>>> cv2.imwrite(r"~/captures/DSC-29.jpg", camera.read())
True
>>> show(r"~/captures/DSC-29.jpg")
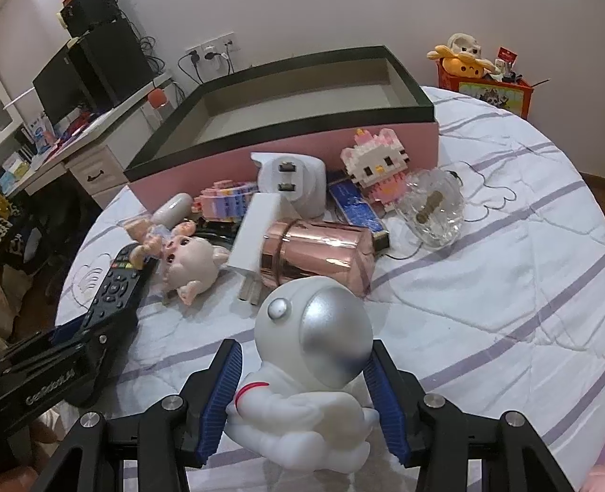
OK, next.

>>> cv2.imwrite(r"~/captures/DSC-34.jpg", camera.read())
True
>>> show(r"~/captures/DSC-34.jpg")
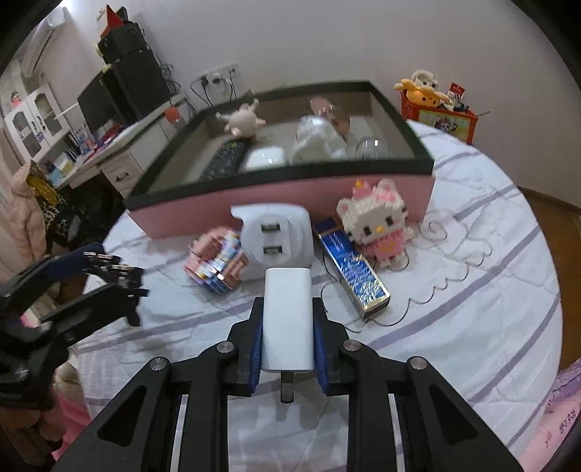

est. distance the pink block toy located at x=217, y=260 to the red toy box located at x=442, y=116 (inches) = 38.6
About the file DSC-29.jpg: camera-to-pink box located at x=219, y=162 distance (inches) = 9.0
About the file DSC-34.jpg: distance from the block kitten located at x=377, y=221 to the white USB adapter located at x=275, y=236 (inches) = 2.5
